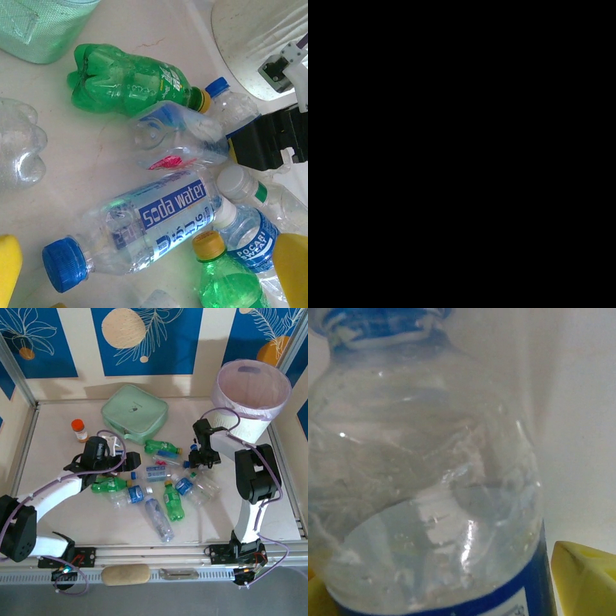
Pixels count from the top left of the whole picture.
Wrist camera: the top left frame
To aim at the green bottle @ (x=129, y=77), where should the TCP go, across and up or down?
left 0.014 m / up 0.037 m

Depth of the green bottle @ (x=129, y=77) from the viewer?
0.218 m

